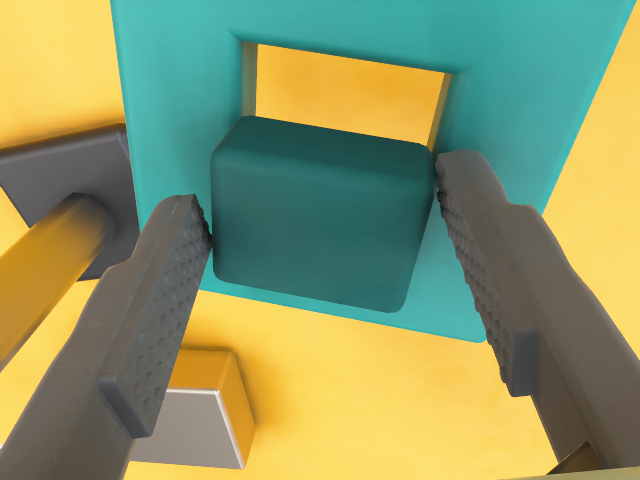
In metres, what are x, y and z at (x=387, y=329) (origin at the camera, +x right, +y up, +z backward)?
(0.047, -0.062, -0.346)

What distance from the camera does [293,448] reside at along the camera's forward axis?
44.7 cm

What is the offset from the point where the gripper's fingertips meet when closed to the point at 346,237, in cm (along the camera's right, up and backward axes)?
(0.7, -1.3, 1.6)

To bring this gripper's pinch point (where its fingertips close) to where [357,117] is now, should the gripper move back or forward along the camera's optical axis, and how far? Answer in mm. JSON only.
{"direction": "forward", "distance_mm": 126}

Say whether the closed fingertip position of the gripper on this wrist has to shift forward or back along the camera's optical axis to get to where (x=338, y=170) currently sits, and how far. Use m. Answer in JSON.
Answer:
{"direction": "back", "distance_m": 0.023}

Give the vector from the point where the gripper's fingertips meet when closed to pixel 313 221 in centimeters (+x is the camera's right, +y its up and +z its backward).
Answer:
(-0.1, -1.0, 1.7)

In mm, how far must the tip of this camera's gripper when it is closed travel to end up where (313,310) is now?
52

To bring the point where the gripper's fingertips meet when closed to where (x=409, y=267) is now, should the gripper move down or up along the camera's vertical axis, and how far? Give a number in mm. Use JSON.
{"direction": "down", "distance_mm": 21}

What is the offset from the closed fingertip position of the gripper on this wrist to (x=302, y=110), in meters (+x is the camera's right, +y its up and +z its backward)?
(-0.009, 0.054, -0.128)

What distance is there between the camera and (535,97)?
4.65 inches

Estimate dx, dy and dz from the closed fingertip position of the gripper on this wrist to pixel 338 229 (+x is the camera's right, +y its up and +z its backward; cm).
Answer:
(0.5, -1.1, 1.7)

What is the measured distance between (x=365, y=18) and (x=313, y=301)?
0.089m

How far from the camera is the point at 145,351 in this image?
89 mm

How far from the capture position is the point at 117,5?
0.399ft

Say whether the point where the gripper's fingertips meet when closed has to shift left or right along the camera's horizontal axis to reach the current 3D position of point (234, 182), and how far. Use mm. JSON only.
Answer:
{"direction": "left", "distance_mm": 19}

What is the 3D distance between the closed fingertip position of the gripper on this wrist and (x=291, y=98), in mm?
139

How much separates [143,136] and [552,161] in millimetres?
110

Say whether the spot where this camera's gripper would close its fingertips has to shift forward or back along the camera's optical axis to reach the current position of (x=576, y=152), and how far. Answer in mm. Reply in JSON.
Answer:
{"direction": "forward", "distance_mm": 121}

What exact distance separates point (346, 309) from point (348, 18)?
0.296ft

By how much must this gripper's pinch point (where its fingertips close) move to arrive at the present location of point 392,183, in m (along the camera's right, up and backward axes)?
(0.016, -0.002, 0.024)
